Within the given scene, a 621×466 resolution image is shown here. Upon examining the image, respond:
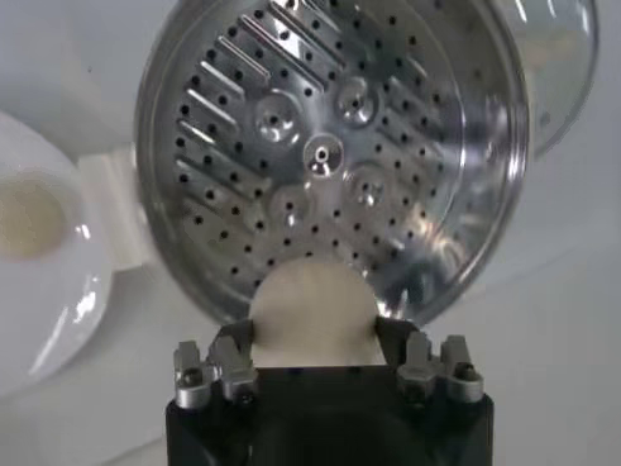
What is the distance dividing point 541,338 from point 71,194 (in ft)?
2.03

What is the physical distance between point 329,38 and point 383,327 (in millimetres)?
237

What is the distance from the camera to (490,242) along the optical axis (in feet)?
1.15

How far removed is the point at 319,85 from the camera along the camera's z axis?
0.35m

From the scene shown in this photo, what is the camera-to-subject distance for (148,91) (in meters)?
0.25

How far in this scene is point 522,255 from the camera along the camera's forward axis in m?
0.66

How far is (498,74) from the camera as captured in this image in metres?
0.33

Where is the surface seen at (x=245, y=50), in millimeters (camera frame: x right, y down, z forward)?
(-50, -141, 322)

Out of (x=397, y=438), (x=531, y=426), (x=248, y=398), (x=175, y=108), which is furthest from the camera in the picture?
(x=531, y=426)

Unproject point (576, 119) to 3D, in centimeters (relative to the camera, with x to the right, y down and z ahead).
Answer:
(39.7, -16.9, 62.5)

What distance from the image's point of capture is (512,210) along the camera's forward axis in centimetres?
34.8

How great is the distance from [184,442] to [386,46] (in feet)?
1.10

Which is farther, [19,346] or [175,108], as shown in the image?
[19,346]

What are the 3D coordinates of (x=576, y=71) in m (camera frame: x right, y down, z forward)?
(0.379, -0.230, 0.597)

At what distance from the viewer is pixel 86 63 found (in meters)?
0.42

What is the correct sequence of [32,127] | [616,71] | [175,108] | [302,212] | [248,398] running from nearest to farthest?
[248,398]
[175,108]
[302,212]
[32,127]
[616,71]

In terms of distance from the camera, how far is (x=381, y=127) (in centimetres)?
37.1

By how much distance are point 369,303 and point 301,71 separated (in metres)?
0.20

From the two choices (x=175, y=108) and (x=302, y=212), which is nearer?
(x=175, y=108)

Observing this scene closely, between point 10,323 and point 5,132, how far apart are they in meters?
0.21

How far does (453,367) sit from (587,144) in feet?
2.08

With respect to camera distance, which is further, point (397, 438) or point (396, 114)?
point (396, 114)

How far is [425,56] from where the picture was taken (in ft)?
1.21
